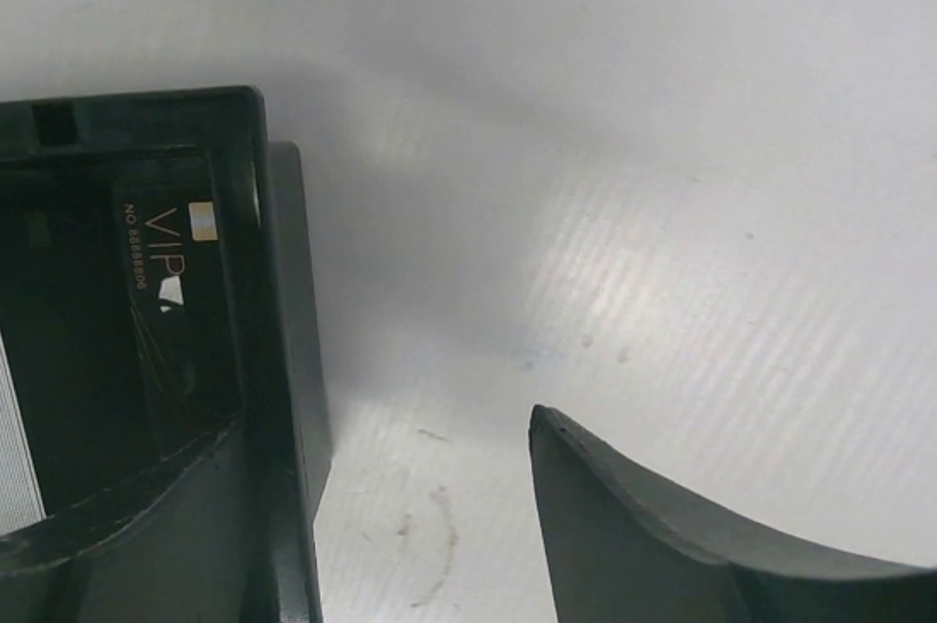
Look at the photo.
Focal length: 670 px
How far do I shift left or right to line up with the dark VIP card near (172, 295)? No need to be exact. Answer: Left 5 centimetres
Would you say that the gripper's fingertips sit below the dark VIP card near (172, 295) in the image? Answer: Yes
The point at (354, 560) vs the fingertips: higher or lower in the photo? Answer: Lower
